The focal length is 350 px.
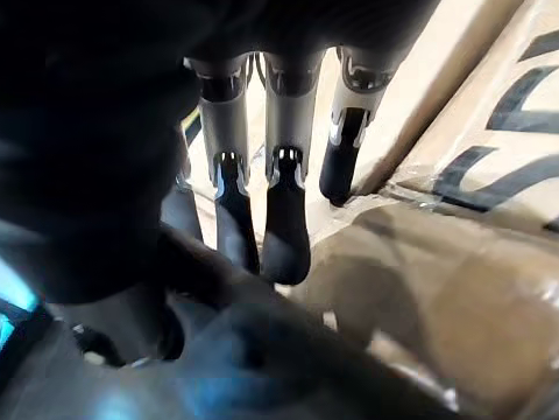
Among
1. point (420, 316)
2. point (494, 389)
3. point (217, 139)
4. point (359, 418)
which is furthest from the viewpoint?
point (217, 139)

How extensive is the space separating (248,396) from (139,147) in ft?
0.152

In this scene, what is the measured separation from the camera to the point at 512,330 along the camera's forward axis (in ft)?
0.252

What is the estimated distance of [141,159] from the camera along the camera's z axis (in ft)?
0.198

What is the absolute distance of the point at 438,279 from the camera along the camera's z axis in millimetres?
99

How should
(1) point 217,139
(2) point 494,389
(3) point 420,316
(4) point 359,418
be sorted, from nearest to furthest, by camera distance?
(4) point 359,418 < (2) point 494,389 < (3) point 420,316 < (1) point 217,139

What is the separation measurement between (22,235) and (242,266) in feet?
0.180

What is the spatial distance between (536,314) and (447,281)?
0.022 meters

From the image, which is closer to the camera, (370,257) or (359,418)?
(359,418)

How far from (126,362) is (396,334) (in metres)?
0.073

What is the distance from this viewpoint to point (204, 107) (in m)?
0.131

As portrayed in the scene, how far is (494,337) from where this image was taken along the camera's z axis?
79 millimetres

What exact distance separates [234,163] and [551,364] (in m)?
0.113

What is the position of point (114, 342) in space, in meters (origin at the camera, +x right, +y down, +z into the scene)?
(-0.042, 0.034, 0.086)

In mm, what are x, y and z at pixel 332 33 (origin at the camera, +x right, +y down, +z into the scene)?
(11, -37, 77)

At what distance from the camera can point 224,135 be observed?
136 mm

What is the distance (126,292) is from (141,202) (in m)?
0.025

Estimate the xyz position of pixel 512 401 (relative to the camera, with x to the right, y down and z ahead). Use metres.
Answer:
(0.045, 0.037, 0.069)

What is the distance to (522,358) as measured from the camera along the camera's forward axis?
0.073 metres

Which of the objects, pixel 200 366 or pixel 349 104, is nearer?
pixel 200 366

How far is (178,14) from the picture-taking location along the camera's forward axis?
0.046m

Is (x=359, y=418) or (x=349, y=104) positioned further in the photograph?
(x=349, y=104)

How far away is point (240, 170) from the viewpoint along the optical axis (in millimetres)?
144
